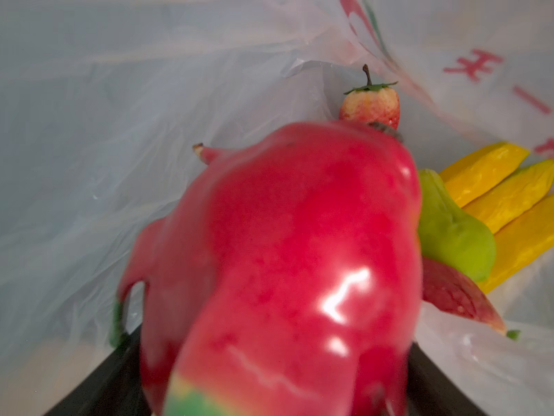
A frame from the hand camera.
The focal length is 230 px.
From where the picture was taken, the strawberry at <371, 107> is about 22.3 centimeters away.
The camera's distance to the point at <157, 68> comes out to 25.0 centimeters.
Looking through the camera, the green pear at <452, 237> is about 17.0 centimeters away.
